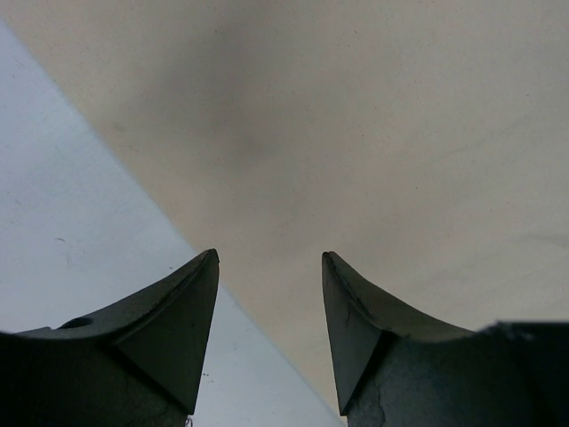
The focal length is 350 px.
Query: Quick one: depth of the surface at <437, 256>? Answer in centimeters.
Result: That's 26.5 cm.
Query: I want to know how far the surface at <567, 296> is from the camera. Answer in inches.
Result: Close to 12.1 in.
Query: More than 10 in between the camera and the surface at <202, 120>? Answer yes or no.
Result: No
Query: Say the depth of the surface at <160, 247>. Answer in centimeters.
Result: Roughly 23.0 cm.
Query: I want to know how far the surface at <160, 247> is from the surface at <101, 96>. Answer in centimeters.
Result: Around 9.7 cm, point to point.
